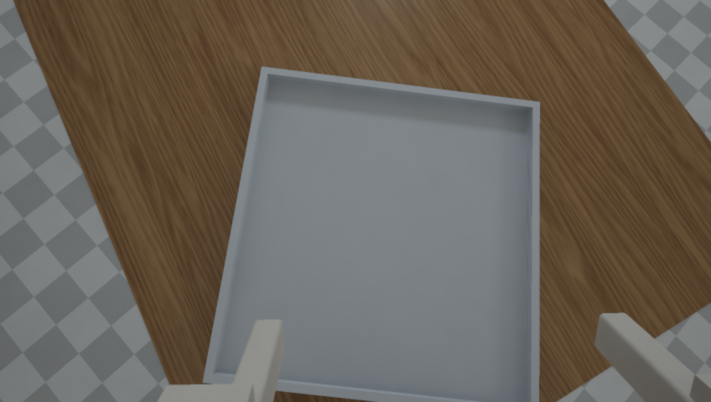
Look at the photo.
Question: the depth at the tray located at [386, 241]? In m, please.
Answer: Its depth is about 0.231 metres.

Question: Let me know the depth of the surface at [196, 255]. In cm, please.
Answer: I'd estimate 22.7 centimetres.

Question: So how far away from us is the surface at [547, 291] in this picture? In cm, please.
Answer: It's about 23.2 centimetres away.

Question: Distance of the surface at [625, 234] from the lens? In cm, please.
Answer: I'd say 24.3 centimetres.

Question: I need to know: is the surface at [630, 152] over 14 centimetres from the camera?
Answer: Yes

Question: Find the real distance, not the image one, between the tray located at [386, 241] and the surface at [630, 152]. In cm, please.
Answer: The distance is about 15.4 centimetres.

